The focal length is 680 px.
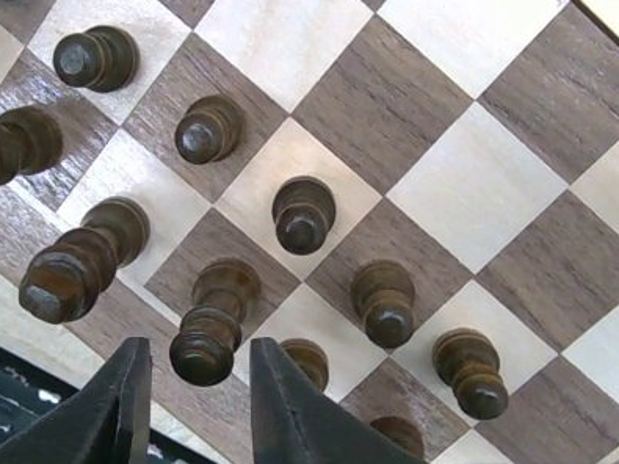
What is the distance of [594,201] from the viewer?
0.566 ft

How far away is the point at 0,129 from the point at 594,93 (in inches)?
5.26

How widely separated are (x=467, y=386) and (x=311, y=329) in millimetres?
43

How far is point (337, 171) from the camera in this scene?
0.562 feet

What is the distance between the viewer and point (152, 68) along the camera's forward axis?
166 mm

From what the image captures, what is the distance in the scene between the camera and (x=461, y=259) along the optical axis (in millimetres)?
176

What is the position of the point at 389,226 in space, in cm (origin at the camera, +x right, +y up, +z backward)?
(1.9, 0.1, -17.5)

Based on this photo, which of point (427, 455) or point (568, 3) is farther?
point (427, 455)

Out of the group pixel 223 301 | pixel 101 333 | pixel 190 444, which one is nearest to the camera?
pixel 223 301

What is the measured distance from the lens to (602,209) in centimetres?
17.3

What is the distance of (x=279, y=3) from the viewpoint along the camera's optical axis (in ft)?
0.531

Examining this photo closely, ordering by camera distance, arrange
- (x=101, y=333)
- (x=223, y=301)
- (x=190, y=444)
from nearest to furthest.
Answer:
(x=223, y=301) → (x=101, y=333) → (x=190, y=444)

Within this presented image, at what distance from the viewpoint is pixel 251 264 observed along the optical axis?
0.583 feet

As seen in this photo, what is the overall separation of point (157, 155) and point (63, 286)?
5.4 cm

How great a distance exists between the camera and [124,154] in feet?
0.560

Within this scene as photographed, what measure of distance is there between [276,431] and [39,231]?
0.111 m

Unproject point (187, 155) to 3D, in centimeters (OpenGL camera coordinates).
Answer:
(-2.6, 1.6, -14.5)

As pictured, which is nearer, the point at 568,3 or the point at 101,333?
the point at 568,3

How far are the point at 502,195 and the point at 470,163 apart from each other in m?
0.011

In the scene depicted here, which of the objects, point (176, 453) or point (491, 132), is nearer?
point (491, 132)

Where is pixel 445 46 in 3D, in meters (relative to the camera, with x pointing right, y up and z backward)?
(0.030, 0.042, -0.164)

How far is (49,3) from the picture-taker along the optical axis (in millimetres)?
162

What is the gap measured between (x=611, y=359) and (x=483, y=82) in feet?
0.255
